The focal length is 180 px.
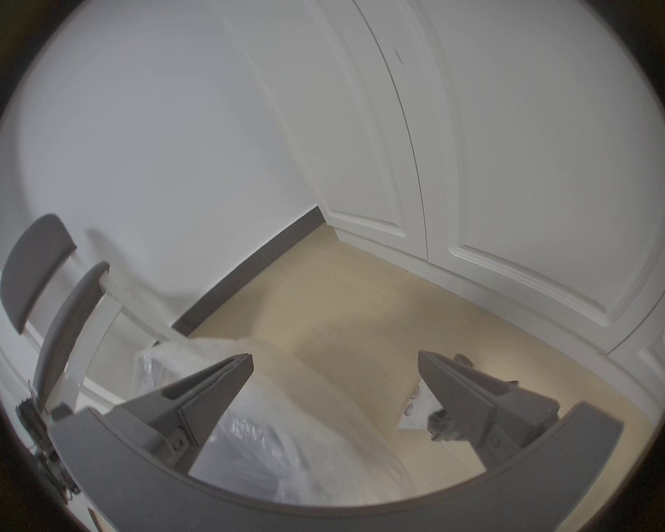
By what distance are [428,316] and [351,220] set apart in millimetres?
315

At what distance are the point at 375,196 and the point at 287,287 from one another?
0.432 m

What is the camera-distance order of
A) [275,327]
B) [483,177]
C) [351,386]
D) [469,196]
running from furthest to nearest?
[275,327] > [351,386] > [469,196] > [483,177]

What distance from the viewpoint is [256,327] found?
1.785 ft

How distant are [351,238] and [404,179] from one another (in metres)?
0.358

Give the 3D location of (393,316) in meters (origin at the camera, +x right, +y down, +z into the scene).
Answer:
(0.142, 0.115, 0.394)

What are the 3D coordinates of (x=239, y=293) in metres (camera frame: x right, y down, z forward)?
(-0.408, 0.117, 0.731)

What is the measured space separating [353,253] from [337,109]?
17.17 inches

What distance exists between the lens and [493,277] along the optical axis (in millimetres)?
227

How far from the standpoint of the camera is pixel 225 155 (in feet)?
1.712

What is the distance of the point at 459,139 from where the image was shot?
0.501 ft

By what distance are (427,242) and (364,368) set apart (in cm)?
28.0

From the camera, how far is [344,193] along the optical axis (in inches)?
16.80

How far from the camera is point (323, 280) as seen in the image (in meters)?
0.578

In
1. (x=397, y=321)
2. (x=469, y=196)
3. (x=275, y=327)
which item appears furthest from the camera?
(x=275, y=327)

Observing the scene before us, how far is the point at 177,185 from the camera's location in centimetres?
46.8

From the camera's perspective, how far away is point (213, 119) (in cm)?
43.8

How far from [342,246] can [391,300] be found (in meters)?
0.310

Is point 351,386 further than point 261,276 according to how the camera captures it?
No

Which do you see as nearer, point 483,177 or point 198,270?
point 483,177

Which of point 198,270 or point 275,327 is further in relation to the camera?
point 198,270

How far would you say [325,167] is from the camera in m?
0.410

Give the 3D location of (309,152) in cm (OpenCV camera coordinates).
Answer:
(-6.0, -29.3, 41.4)
